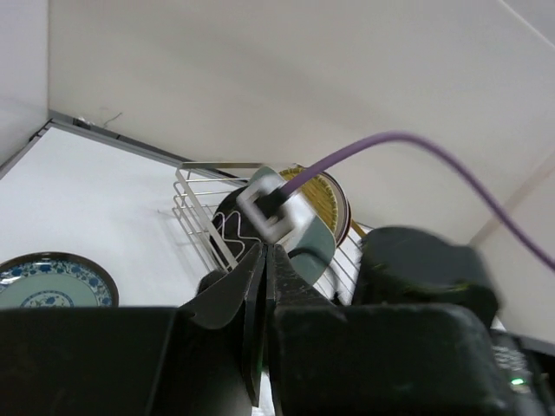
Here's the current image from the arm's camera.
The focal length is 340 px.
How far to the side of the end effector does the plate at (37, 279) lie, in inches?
Left: 11.6 in

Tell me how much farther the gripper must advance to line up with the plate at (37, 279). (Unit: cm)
11.8 cm

